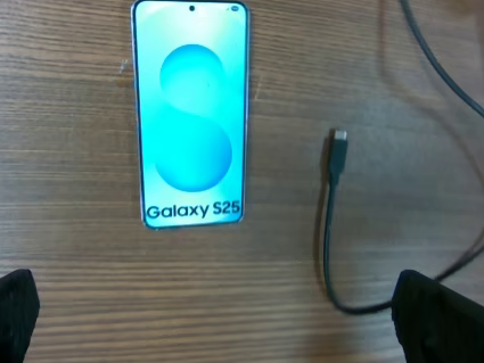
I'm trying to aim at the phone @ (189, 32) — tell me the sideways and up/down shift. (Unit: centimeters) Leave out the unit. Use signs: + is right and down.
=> [-1.7, -4.3]
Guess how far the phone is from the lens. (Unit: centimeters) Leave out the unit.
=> 22.1
